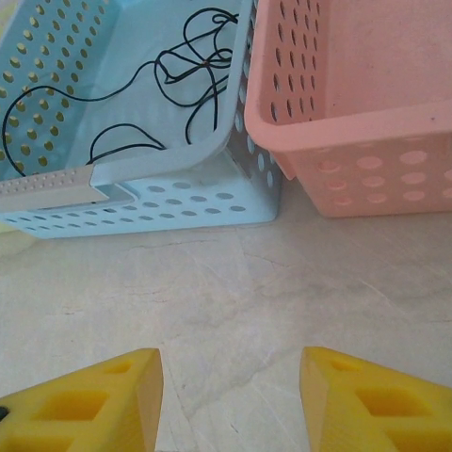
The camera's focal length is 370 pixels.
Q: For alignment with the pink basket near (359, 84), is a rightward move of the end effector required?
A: yes
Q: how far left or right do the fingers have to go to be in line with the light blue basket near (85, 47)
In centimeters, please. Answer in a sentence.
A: Lining my fingers up with the light blue basket near (85, 47) takes a sideways move of 13.2 centimeters left.
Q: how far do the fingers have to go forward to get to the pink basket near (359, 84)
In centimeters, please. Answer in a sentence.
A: To be level with the pink basket near (359, 84), the gripper must still advance 16.2 centimeters.
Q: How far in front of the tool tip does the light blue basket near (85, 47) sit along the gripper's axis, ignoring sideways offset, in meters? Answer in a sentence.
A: Only counting the approach direction, the light blue basket near (85, 47) is forward of the fingertip plane by 0.310 meters.
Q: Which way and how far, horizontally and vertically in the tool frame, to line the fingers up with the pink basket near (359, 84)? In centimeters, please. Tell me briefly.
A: Move the gripper 7.6 centimeters right and 5.3 centimeters up.
